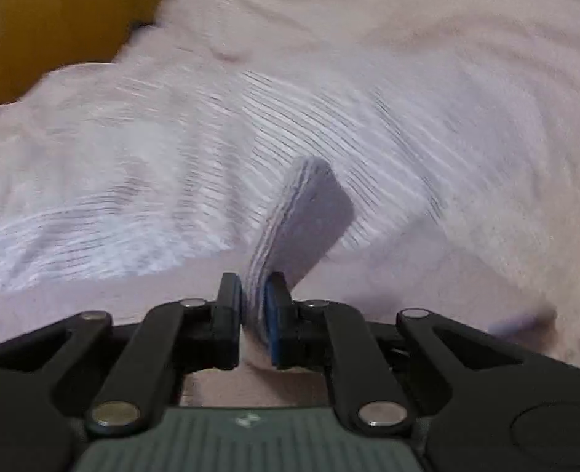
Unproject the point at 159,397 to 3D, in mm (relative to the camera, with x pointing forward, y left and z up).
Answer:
(68, 20, -27)

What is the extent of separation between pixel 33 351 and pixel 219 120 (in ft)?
1.297

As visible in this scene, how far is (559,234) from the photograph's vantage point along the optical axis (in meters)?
0.273

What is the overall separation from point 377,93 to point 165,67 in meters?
0.719

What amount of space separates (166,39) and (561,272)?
1.221 m

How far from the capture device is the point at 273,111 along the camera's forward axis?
1.375 feet

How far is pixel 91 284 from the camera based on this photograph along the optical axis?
0.296 metres

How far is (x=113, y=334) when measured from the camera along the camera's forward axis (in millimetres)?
89

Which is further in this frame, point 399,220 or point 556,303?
point 399,220

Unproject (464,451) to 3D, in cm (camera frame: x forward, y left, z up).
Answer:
(5.8, -2.5, -3.2)

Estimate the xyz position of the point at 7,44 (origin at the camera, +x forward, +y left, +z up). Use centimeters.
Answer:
(210.0, 163.8, 108.5)

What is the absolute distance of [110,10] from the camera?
2.383 metres

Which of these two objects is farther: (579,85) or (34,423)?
(579,85)

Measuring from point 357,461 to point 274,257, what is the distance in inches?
3.73

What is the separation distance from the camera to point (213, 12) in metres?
1.053

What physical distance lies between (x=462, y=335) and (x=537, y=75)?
0.457m

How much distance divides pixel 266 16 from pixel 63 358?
963 millimetres

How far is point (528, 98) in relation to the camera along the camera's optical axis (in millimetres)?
383

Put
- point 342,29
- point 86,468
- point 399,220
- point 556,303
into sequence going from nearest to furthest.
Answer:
point 86,468
point 556,303
point 399,220
point 342,29

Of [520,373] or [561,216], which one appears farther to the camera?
[561,216]

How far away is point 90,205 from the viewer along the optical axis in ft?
1.281

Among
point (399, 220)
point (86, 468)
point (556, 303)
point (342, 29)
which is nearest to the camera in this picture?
point (86, 468)

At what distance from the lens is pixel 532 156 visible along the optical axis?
0.337 meters
